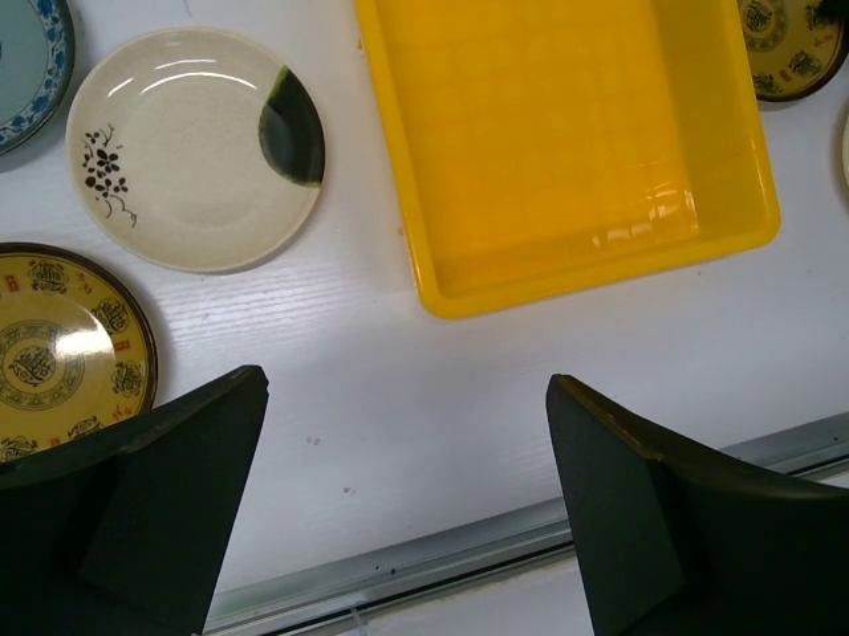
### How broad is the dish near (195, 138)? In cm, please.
15.1

